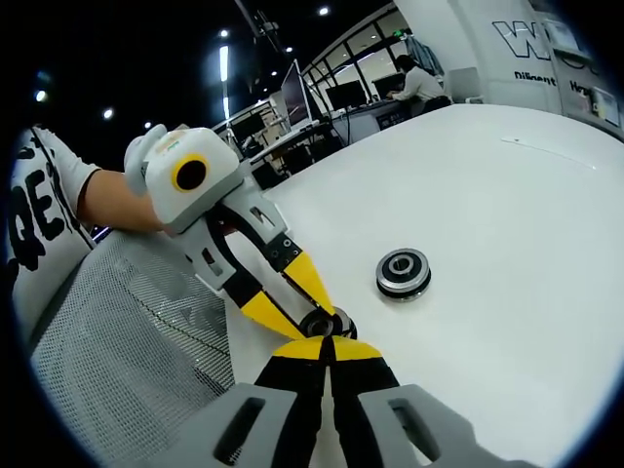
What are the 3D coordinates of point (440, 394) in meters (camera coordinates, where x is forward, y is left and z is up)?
(0.077, -0.068, -0.088)

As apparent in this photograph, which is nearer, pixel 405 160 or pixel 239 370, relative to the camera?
pixel 239 370

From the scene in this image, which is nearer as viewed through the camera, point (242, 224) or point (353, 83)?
point (242, 224)

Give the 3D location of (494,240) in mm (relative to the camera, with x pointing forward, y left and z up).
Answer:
(136, -155, -1)

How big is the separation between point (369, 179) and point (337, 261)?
0.193 m

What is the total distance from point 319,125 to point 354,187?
1.358 ft

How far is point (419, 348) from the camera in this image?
0.108 m

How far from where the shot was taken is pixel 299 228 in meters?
0.308

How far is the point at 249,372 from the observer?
142 mm

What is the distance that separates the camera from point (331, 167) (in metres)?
0.500

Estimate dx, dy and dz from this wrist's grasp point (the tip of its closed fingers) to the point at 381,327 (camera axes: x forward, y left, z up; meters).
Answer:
(0.008, -0.039, -0.001)

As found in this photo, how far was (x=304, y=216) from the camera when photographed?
1.088 ft

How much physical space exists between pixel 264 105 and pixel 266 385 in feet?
17.231

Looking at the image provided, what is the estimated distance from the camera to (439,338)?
10.6 cm

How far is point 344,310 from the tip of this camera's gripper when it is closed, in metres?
0.038

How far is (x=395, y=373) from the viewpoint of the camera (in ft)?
0.335

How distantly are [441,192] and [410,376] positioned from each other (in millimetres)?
216

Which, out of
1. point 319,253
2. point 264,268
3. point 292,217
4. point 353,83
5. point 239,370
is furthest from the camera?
point 353,83

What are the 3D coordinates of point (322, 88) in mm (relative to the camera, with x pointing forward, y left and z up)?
(3592, -27, 3259)

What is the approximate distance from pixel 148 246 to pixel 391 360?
0.331 m

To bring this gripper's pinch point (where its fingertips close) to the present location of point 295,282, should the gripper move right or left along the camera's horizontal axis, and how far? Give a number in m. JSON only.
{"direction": "left", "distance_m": 0.021}

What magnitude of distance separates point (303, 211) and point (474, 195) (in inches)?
10.46

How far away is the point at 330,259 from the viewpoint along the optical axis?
0.220m

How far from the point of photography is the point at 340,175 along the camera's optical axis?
0.419m

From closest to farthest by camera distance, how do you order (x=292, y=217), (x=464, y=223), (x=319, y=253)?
(x=464, y=223)
(x=319, y=253)
(x=292, y=217)

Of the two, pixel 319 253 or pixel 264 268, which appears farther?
pixel 264 268

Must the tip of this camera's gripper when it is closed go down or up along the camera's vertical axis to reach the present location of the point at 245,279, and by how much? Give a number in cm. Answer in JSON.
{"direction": "up", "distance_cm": 3.4}
